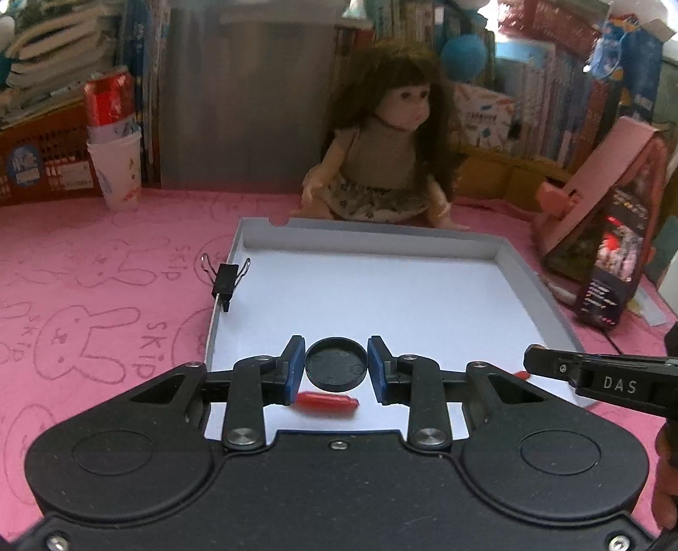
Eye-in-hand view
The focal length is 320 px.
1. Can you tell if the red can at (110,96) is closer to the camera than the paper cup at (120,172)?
yes
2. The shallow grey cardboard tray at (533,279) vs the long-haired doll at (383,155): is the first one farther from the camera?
no
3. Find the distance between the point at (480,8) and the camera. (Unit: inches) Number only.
14.6
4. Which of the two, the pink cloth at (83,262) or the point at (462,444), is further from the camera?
pink cloth at (83,262)
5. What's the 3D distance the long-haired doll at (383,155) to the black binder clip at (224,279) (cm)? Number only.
23.8
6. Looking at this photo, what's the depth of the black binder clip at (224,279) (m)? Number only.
0.224
